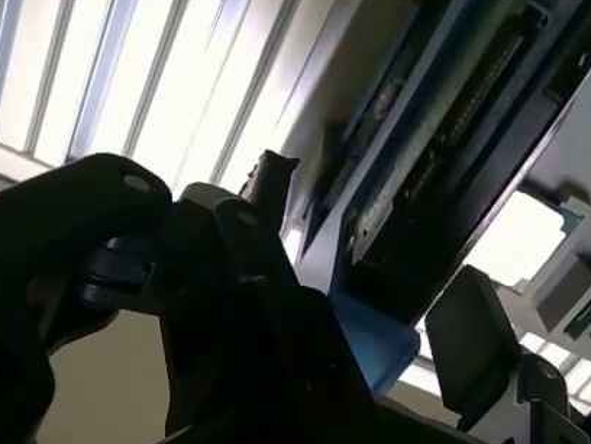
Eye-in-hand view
In this image, the depth of the disk seen at (467, 103) is roughly 10 centimeters.
In this image, the depth of the spot at pixel (213, 21) is roughly 24 centimeters.
In this image, the depth of the spot at pixel (407, 183) is roughly 10 centimeters.
In this image, the depth of the spot at pixel (313, 112) is roughly 25 centimeters.
